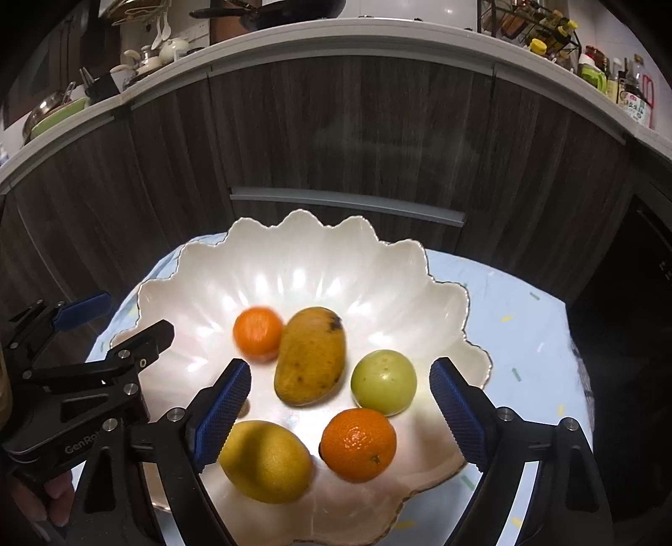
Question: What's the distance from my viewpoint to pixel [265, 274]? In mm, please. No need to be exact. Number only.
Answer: 260

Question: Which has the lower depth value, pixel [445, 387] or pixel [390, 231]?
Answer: pixel [445, 387]

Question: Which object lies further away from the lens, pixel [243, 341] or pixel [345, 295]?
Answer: pixel [345, 295]

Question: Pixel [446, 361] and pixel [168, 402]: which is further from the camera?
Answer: pixel [168, 402]

